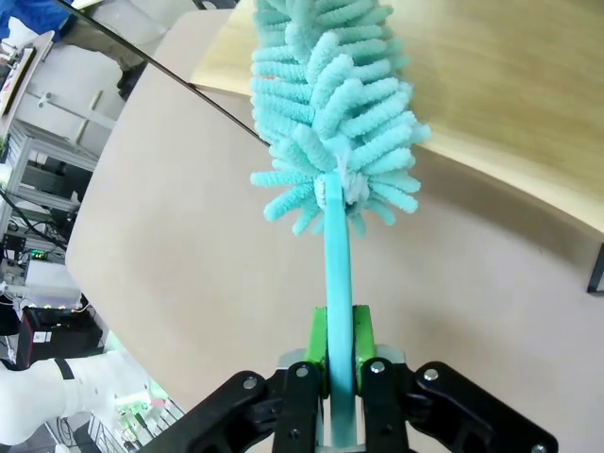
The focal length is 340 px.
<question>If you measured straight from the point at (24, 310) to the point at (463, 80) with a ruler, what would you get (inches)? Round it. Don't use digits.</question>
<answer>Eighty inches</answer>
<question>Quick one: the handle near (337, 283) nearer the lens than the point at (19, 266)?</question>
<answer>Yes</answer>
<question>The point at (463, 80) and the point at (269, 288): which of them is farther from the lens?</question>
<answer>The point at (269, 288)</answer>
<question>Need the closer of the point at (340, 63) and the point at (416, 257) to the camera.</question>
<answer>The point at (340, 63)</answer>
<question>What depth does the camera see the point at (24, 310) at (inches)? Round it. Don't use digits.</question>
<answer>Fifty-five inches</answer>
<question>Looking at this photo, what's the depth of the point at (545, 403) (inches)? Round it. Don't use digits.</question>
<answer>Nine inches</answer>
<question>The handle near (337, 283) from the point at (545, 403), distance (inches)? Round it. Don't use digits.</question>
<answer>Eleven inches</answer>
